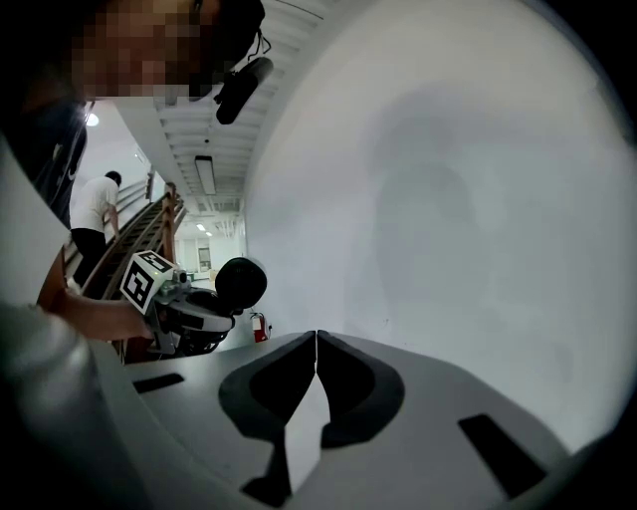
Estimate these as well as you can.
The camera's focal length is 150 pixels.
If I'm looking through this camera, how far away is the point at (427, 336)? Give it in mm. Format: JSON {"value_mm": 226}
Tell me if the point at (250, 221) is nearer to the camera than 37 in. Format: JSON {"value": false}
